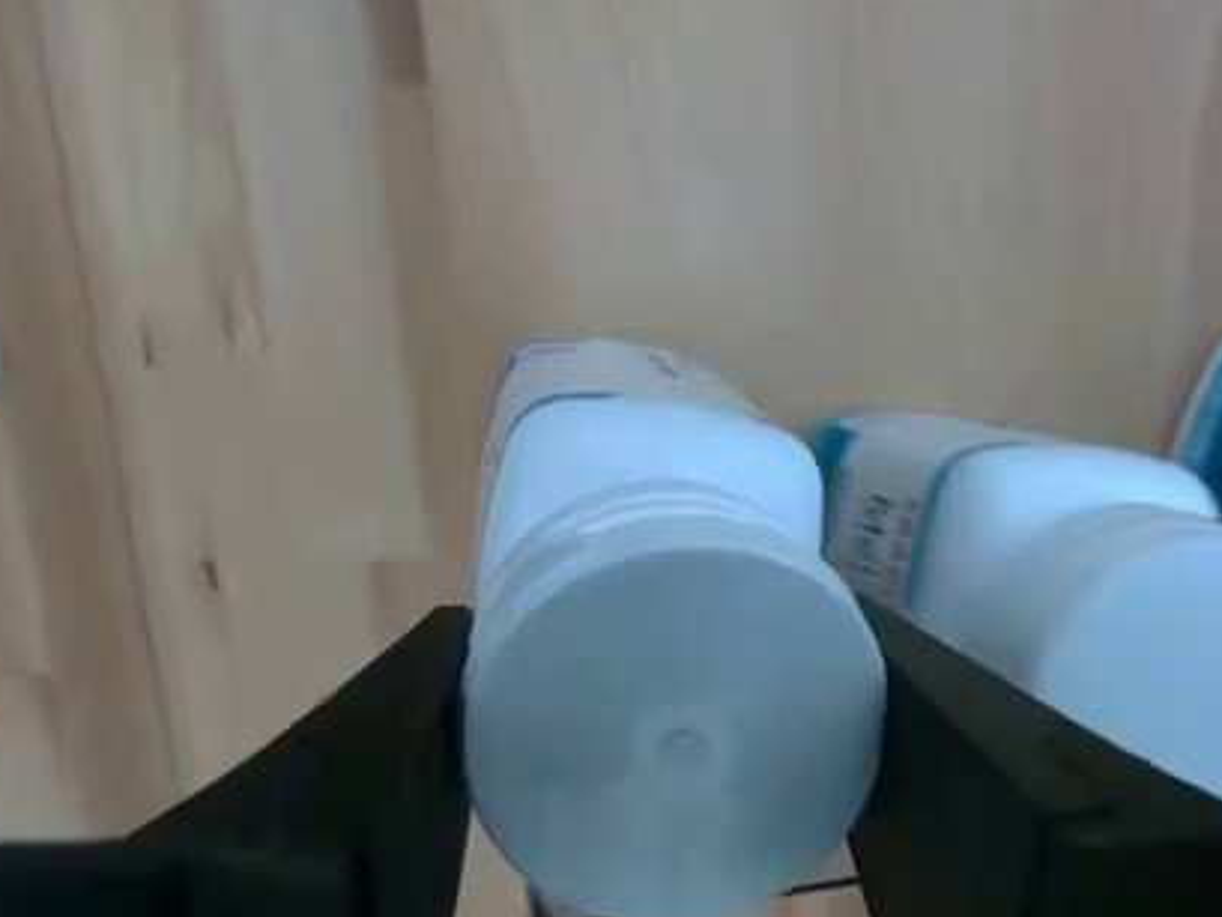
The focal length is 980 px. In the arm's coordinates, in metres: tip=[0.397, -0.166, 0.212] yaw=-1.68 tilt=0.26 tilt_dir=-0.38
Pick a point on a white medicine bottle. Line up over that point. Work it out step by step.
White medicine bottle: at (667, 706)
Where the gripper would land: (631, 649)
Offset right in the picture ~ 0.000 m
Offset up in the picture ~ 0.002 m
Picture right, in the arm's axes = (cos(yaw), sin(yaw)) = (cos(-1.68), sin(-1.68)) = (-0.109, -0.994)
Picture up, in the arm's axes = (-sin(yaw), cos(yaw)) = (0.994, -0.109)
Move = offset right * picture right + offset up * picture up = 0.000 * (-0.109, -0.994) + 0.002 * (0.994, -0.109) = (0.002, 0.000) m
Target = tip + move = (0.397, -0.166) + (0.002, 0.000) = (0.399, -0.166) m
Length of the move = sqrt(0.002**2 + 0.000**2) = 0.002 m
Lined up already (within 0.02 m)? 0.002 < 0.02, so yes
